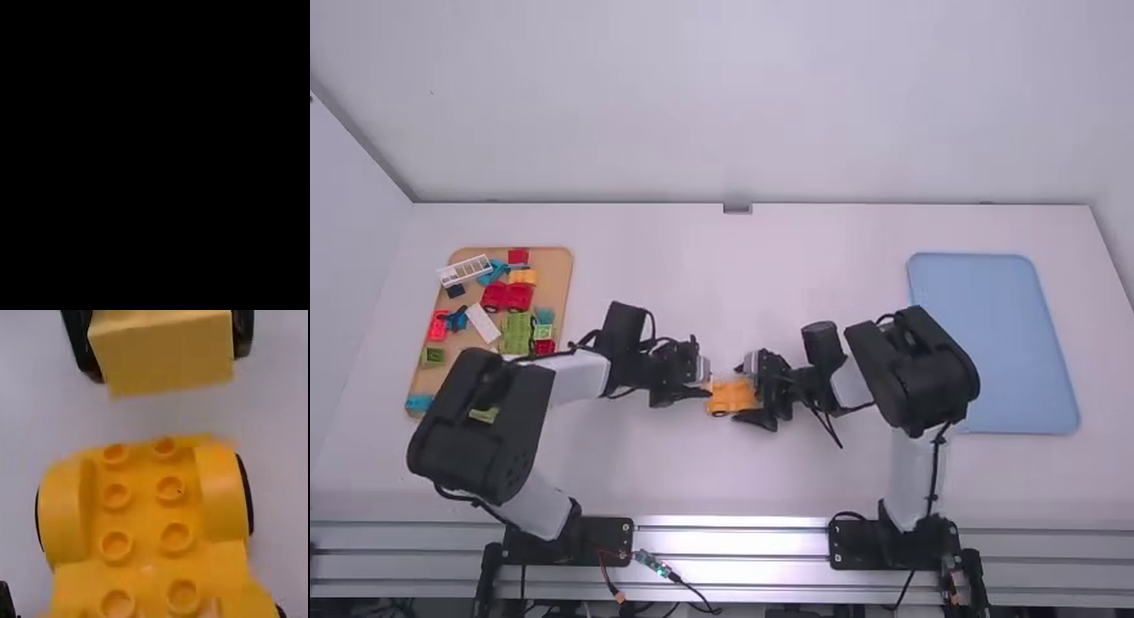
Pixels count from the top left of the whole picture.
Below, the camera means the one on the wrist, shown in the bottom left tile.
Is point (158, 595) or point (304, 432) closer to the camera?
point (158, 595)

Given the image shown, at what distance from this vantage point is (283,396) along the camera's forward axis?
6.38 inches

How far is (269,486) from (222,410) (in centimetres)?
4.4

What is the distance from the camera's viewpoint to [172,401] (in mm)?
170

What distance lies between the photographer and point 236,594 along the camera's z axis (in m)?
0.085

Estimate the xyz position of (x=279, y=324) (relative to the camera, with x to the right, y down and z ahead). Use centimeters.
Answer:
(7.0, -7.7, 19.9)

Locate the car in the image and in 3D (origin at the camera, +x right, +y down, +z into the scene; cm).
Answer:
[148, 565], at (-0.1, 2.7, 9.7)

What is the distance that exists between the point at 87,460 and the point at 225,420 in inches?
2.68

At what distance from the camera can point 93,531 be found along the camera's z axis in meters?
0.106

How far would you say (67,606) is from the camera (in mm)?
93

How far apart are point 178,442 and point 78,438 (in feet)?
0.192

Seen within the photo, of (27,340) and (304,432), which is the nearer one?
(304,432)

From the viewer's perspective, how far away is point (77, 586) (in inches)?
3.80

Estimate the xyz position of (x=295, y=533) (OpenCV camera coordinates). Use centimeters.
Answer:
(4.7, 2.3, 11.9)

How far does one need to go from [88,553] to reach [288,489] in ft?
0.244

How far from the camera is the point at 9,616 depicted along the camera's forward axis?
9.7 cm

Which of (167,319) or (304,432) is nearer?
(167,319)

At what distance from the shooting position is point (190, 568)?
0.311 feet
